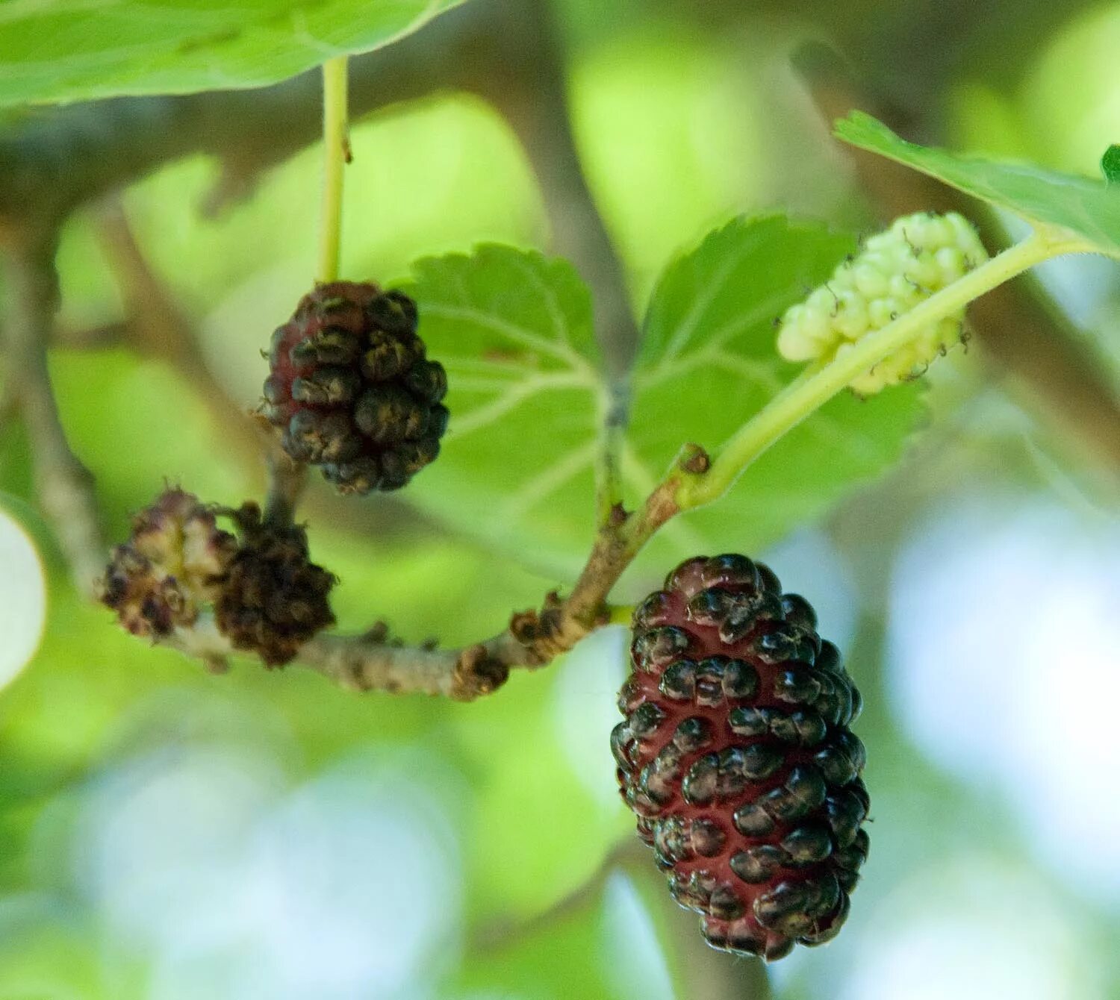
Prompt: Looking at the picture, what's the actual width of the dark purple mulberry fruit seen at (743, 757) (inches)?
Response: 0.6 inches

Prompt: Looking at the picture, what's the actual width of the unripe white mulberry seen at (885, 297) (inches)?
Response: 0.3 inches

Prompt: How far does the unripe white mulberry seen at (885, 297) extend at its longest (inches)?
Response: 0.6 inches

